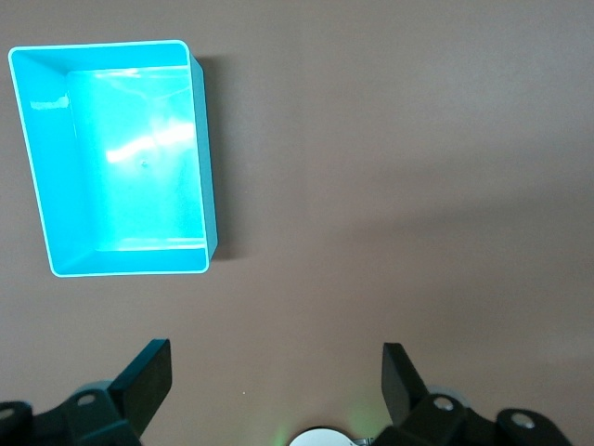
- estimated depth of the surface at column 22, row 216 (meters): 0.620
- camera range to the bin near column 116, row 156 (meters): 0.600
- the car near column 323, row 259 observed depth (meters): car not visible
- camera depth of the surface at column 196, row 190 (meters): 0.610
